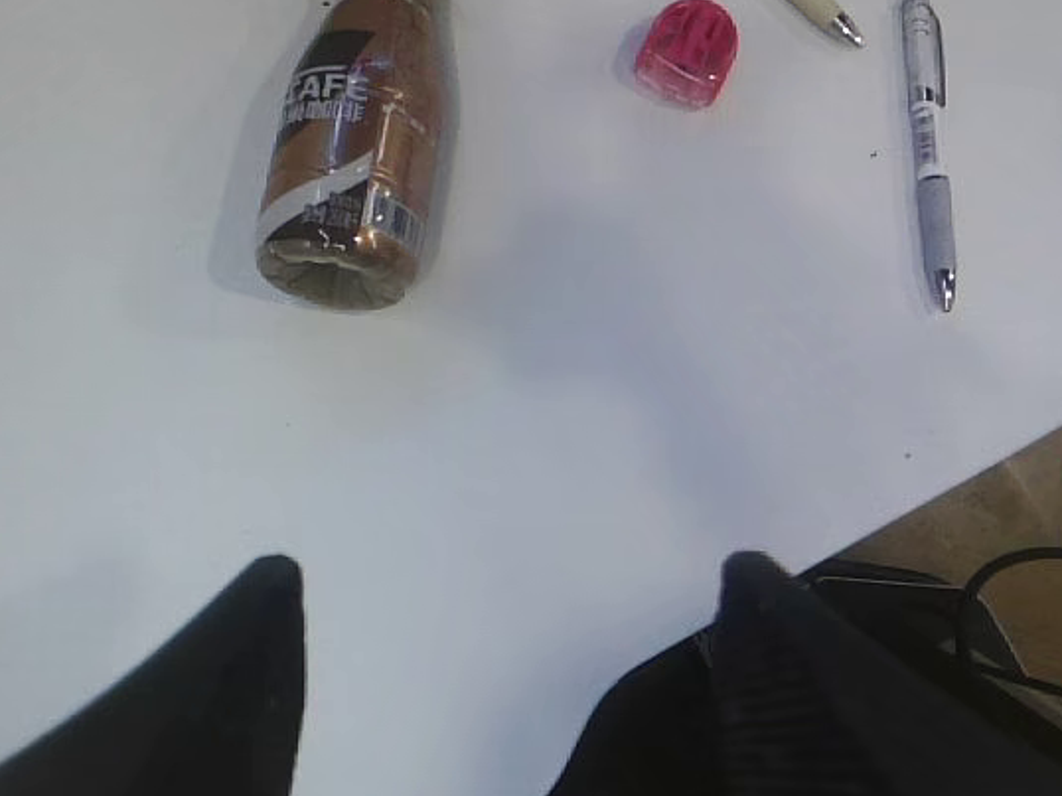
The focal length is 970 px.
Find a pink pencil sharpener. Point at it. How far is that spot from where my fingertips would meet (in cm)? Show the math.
Where the fingertips would meet: pixel (511, 623), depth ≈ 12.0 cm
Pink pencil sharpener: pixel (685, 54), depth ≈ 39.3 cm
Ahead = object depth - fingertip depth = 39.3 - 12.0 = 27.3 cm
Right of the fingertips ≈ 7.5 cm
Down from the fingertips ≈ -15.8 cm
Straight-line distance = √(ahead² + right² + down²) = √(27.3² + 7.5² + (-15.8)²) = 32.4 cm
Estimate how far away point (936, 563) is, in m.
1.100
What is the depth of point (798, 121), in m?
0.406
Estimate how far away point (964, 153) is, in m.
0.406
